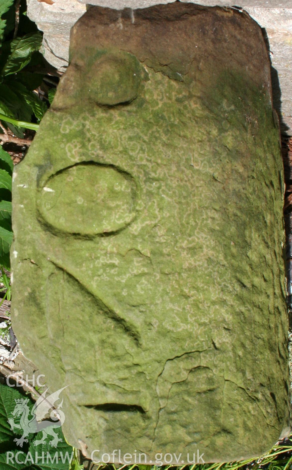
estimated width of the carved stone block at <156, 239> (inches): 13.7
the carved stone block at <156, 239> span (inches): 22.8
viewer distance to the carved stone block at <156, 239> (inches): 27.8
